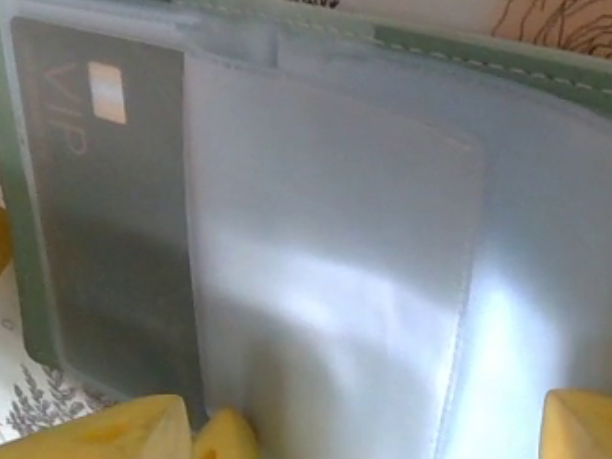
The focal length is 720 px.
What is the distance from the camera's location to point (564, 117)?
0.276 ft

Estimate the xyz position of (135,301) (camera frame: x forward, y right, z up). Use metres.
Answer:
(0.157, -0.036, -0.015)

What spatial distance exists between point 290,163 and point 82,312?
0.083 metres

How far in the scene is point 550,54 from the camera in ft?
0.285

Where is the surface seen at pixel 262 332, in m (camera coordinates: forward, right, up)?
(0.133, -0.008, -0.018)

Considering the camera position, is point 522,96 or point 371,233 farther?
point 371,233

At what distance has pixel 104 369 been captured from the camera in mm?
177

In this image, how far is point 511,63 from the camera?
0.294 feet

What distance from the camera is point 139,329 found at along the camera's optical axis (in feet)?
0.526

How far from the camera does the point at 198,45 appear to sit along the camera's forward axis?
0.116 metres

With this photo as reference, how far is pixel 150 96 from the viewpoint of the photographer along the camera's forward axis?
12.8 centimetres

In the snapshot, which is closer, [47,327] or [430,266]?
[430,266]

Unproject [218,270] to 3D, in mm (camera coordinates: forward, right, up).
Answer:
(134, -16, -7)

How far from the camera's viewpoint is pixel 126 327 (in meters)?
0.163

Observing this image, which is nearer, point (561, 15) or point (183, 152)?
point (561, 15)

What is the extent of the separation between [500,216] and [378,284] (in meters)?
0.024

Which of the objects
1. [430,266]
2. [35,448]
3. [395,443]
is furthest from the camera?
[395,443]

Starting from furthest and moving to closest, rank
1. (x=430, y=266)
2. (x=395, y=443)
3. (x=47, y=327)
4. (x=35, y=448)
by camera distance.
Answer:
(x=47, y=327) → (x=395, y=443) → (x=430, y=266) → (x=35, y=448)

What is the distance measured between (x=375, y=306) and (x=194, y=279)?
0.042m

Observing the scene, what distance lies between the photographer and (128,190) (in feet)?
0.468

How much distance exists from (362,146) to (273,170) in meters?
0.018

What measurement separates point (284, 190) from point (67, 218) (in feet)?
0.217

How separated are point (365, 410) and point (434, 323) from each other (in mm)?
25
